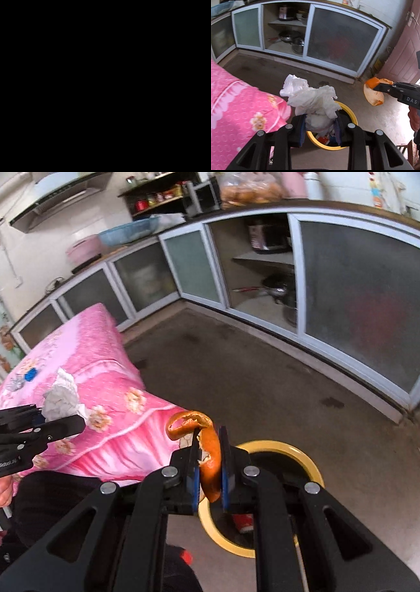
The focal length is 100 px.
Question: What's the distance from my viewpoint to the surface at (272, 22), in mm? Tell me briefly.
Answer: Approximately 835 millimeters.

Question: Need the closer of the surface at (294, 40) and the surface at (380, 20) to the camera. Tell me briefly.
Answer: The surface at (380, 20) is in front.

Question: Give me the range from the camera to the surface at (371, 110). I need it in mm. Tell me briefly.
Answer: 830 millimeters, roughly.

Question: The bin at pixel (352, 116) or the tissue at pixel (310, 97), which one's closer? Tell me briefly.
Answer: That would be the tissue.

